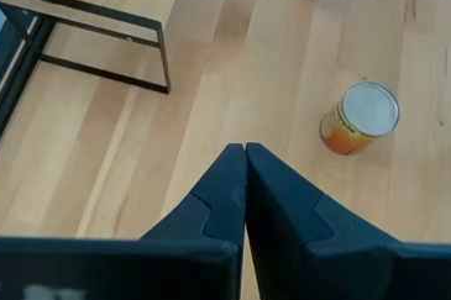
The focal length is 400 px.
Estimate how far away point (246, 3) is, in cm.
63.9
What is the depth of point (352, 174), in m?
0.535
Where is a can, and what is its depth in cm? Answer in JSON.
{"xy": [363, 116], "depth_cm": 46.5}
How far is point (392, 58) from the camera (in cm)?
60.4
